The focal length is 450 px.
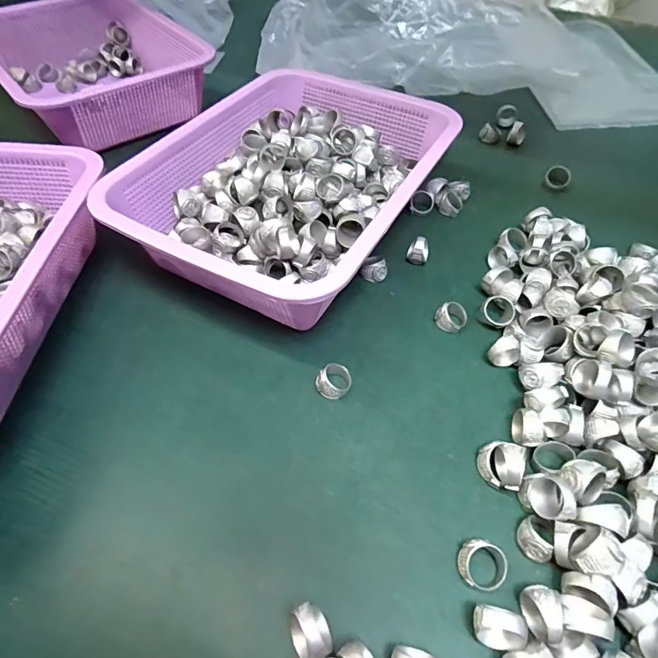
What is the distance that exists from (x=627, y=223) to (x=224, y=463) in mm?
464

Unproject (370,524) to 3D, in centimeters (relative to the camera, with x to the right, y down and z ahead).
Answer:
(2.6, 12.1, 27.8)

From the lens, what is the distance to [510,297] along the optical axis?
1.218 feet

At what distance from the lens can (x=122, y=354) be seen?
35.5 centimetres

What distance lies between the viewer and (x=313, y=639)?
22.1cm

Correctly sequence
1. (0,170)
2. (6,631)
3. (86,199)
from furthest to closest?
1. (0,170)
2. (86,199)
3. (6,631)

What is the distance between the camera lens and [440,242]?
441 mm

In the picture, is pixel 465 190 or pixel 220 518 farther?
pixel 465 190

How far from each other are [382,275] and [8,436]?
1.011ft

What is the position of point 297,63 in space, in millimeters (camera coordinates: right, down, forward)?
(-41, -343, 579)

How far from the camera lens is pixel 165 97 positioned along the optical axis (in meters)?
0.53

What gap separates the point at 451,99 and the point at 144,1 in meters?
0.47

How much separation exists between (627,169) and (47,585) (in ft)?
2.19

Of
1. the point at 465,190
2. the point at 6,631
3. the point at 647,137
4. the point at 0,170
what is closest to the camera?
the point at 6,631

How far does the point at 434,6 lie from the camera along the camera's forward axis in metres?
0.72

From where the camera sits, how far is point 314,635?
222 millimetres

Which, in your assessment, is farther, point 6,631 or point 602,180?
point 602,180

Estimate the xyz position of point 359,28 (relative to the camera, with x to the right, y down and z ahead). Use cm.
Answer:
(5.1, -50.4, 75.1)

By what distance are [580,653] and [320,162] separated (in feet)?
1.26

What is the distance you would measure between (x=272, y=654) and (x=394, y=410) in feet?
0.54

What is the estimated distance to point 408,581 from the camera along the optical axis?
25.8 centimetres

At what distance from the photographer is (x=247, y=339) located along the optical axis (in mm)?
373

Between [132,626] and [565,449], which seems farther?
[565,449]
